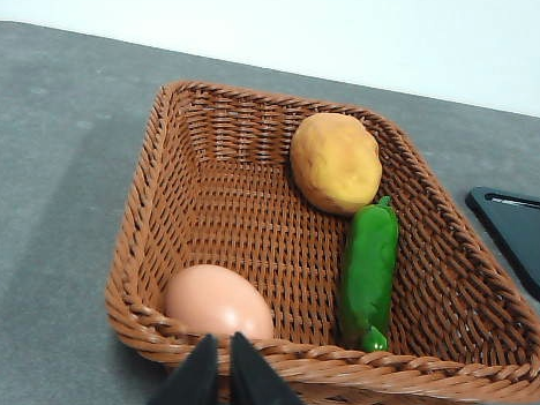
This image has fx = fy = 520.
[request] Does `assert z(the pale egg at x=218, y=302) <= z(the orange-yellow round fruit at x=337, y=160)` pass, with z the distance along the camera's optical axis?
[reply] Yes.
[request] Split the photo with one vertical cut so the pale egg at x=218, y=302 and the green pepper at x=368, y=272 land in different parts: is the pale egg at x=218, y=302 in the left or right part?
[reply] Left.
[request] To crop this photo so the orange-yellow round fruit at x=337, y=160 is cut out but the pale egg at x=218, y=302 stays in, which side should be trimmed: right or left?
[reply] Right.
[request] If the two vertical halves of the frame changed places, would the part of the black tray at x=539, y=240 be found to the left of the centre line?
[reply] Yes.
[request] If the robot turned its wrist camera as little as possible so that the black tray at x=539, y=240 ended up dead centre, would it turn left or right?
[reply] Right.
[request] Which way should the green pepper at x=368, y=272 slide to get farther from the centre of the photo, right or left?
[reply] Right.
